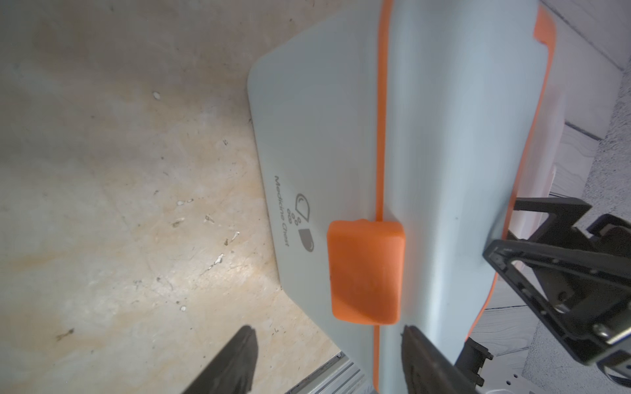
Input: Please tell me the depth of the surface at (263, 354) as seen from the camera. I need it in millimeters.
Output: Roughly 238 millimeters.
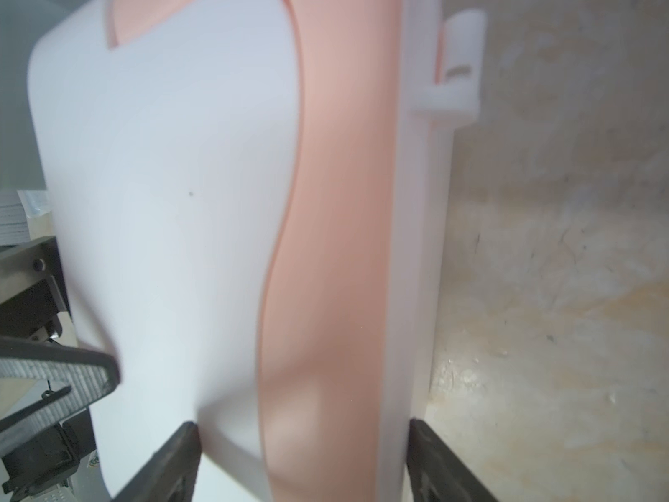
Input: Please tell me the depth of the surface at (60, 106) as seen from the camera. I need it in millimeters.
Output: Roughly 86 millimeters.
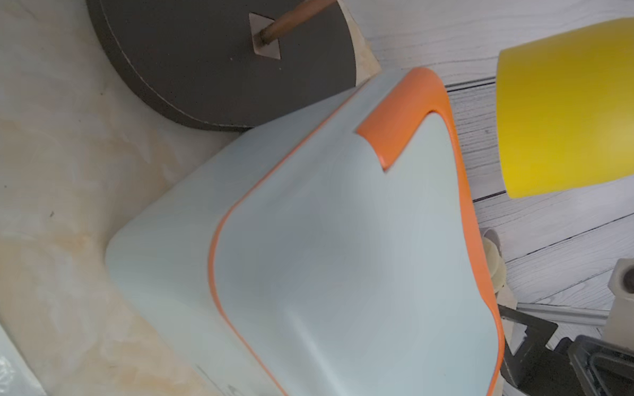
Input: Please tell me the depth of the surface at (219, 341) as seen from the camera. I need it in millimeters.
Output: Roughly 139 millimeters.
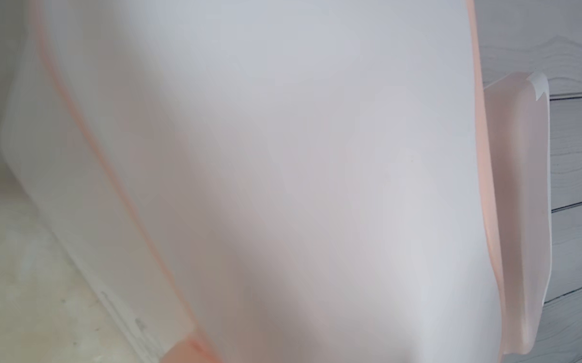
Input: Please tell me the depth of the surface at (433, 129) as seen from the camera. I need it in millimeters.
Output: Roughly 103 millimeters.
